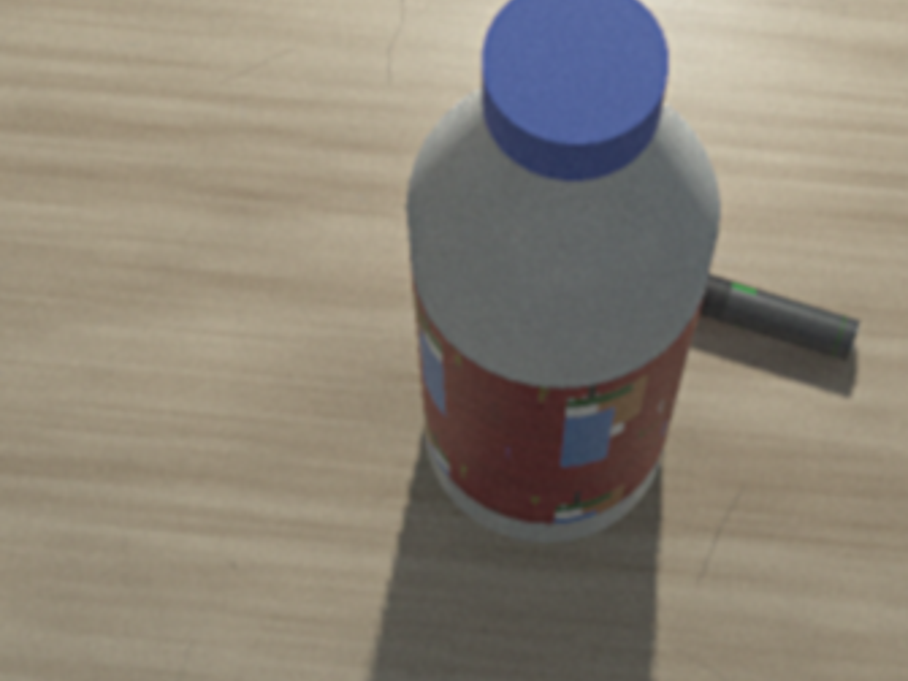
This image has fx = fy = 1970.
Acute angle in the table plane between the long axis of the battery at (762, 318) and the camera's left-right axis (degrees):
19°
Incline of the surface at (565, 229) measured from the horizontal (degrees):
65°
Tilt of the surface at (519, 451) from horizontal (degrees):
90°
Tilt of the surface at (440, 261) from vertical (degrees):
25°
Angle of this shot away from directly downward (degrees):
22°
